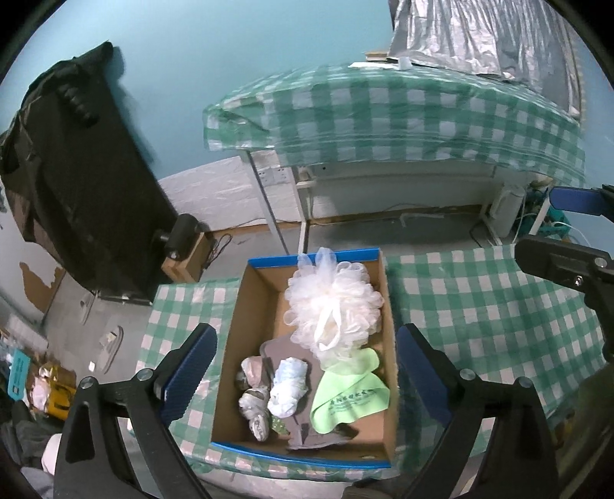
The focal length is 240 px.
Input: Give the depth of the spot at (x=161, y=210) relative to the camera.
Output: 38.6 inches
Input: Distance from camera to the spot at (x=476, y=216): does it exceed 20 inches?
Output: yes
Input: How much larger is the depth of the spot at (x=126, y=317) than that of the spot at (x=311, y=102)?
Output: 24.6 inches
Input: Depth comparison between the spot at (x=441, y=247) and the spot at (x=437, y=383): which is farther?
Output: the spot at (x=441, y=247)
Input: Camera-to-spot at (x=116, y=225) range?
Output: 28.1 inches
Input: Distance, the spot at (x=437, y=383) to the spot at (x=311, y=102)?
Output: 17.1 inches
